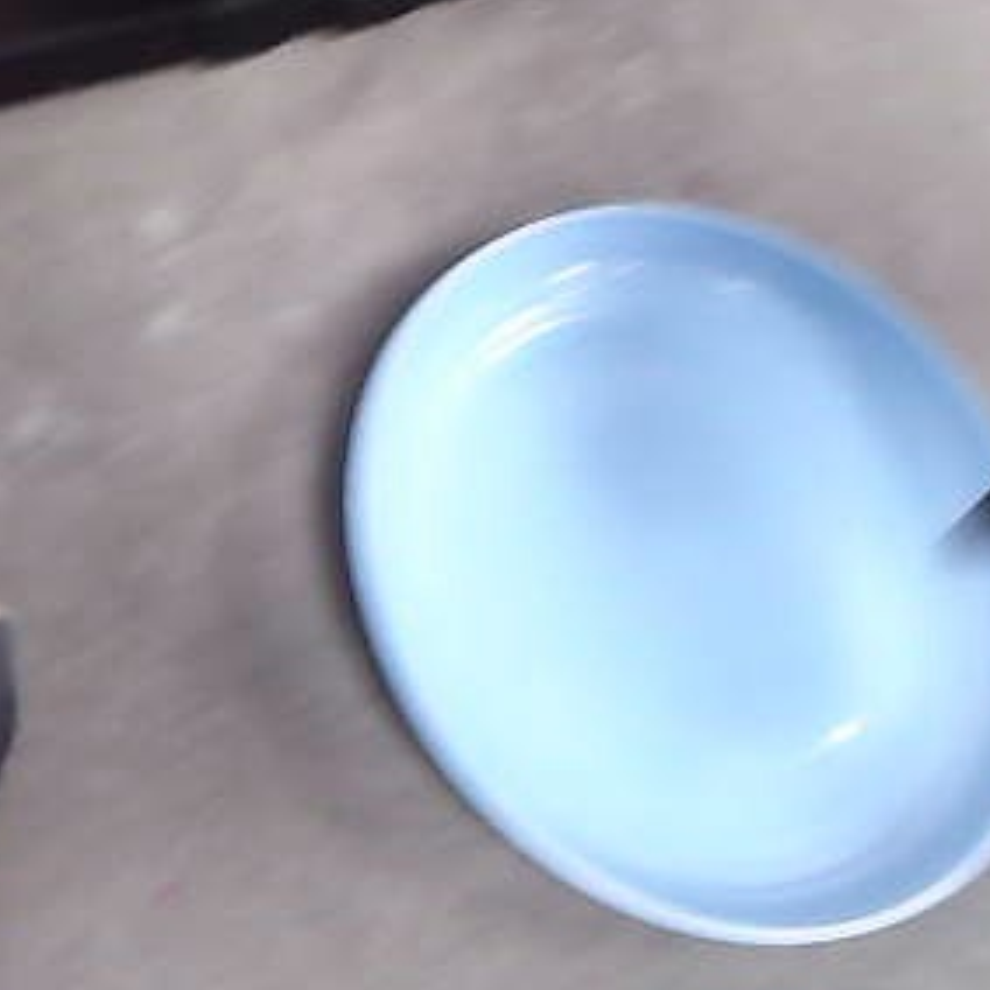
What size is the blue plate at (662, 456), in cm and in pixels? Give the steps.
Physical size ~ 20.0 cm
Edges: (486, 249), (924, 907)
Apparent size = sqrt((924 - 486)**2 + (907 - 249)**2) = 790 px
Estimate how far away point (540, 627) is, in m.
0.402
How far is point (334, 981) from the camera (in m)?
0.347
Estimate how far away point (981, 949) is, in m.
0.410
